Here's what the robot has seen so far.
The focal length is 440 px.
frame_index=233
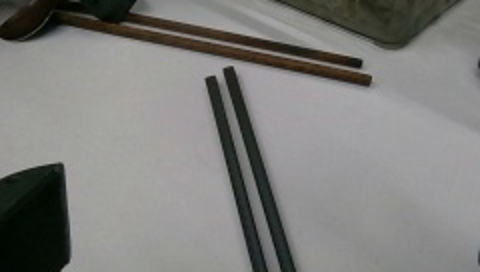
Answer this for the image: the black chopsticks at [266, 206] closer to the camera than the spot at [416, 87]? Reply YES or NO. YES
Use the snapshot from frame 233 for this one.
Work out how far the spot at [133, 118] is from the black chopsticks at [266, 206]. 9 centimeters
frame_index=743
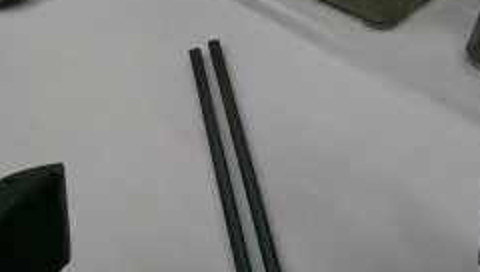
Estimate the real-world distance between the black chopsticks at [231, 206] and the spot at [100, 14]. 16 centimeters
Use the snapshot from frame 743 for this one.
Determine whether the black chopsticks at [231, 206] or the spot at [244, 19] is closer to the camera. the black chopsticks at [231, 206]
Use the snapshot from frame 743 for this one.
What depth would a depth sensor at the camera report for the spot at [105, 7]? 27 centimeters
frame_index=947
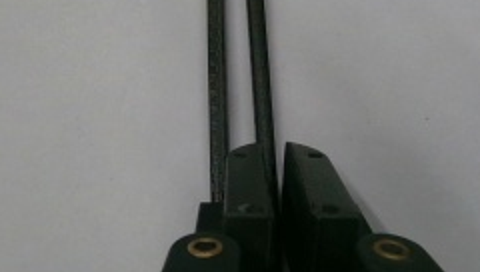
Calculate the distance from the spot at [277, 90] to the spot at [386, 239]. 6 centimeters
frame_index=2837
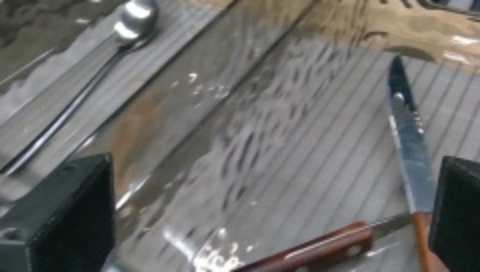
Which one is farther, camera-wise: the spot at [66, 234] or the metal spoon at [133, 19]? the metal spoon at [133, 19]
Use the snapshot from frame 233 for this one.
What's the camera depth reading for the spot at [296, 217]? 17 centimeters
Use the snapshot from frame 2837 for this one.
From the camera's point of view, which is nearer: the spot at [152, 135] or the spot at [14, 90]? the spot at [152, 135]
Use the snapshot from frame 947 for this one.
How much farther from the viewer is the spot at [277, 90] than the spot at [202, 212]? 4 centimeters
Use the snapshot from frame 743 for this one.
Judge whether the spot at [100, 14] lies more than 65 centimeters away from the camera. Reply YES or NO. NO
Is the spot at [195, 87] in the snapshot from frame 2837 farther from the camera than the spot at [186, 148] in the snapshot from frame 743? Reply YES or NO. YES
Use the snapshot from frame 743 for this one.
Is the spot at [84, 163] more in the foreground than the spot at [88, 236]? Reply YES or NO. NO
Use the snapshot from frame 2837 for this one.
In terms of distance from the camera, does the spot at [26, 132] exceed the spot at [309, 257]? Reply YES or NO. YES
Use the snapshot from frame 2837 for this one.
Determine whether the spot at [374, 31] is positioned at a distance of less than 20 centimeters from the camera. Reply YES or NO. NO
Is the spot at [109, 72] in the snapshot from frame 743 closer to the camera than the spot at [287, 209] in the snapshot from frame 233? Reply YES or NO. NO
